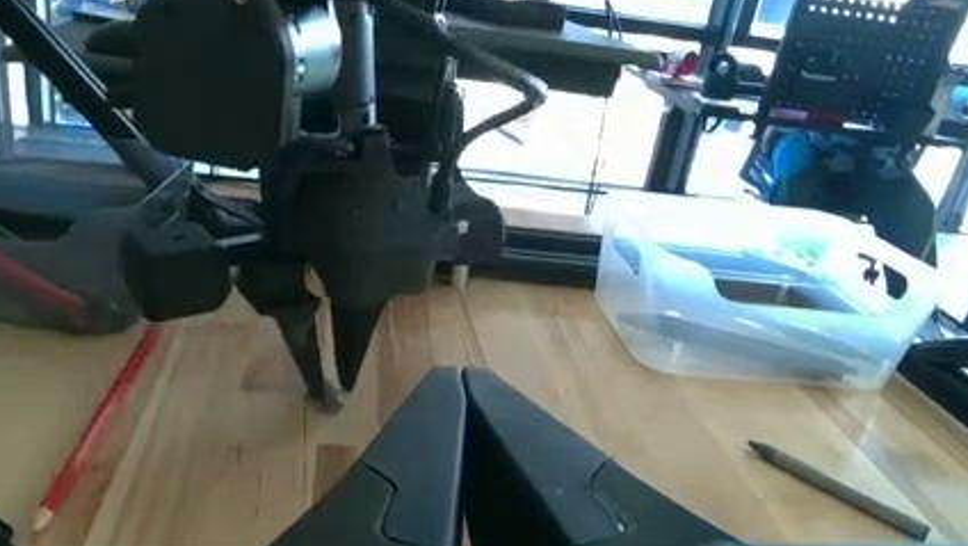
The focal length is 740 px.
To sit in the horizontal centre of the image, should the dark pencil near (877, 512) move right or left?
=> left
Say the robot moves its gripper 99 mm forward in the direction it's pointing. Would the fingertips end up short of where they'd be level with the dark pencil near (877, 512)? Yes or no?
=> yes
